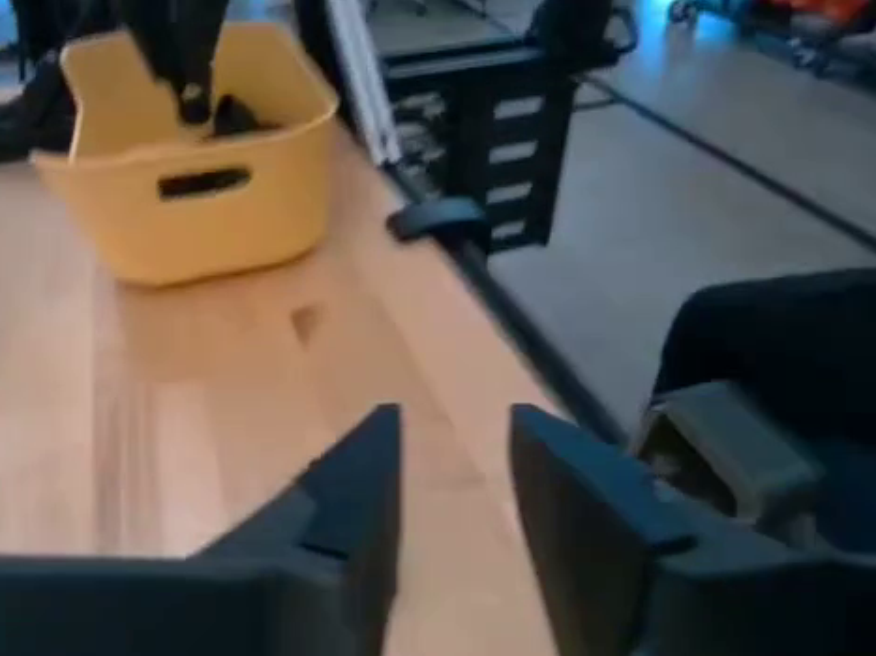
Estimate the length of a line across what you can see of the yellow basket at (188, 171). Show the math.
Physical span ~ 13.3 cm
Edges: (33, 165), (330, 146)
Span in the image = sqrt((330 - 33)**2 + (165 - 146)**2) = 298 px
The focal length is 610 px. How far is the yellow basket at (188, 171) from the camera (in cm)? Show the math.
Distance = focal length * physical span / span in the image = 610 * 13.3 / 298 = 27.2 cm
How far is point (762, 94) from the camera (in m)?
2.59
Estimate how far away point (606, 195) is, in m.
1.97
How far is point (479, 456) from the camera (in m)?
0.24
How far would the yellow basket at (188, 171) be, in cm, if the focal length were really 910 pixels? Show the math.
Distance = focal length * physical span / span in the image = 910 * 13.3 / 298 = 40.6 cm
